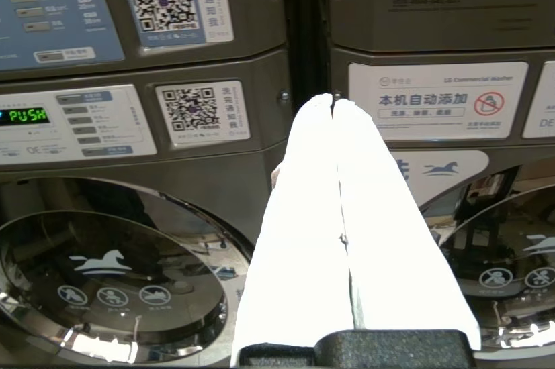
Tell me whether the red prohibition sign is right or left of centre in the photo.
right
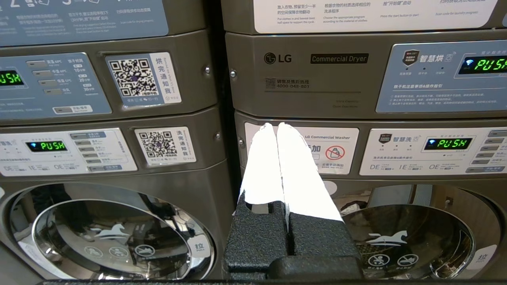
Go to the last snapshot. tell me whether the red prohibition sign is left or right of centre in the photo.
right
